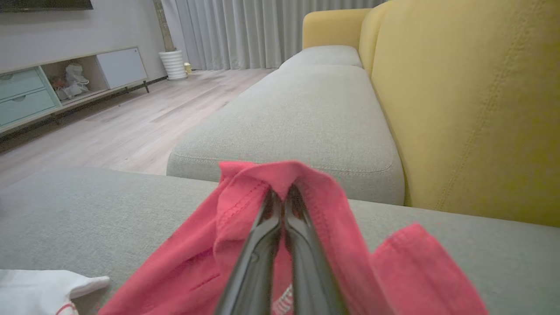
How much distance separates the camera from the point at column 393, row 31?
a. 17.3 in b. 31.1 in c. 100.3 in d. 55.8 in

b.

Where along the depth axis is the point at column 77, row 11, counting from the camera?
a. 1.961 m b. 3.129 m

a.

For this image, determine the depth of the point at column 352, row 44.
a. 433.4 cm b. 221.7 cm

b.

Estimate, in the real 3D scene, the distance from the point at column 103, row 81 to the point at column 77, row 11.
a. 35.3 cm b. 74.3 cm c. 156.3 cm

b.

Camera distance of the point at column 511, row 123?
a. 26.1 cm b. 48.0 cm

a.

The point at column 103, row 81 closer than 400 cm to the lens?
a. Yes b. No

a.

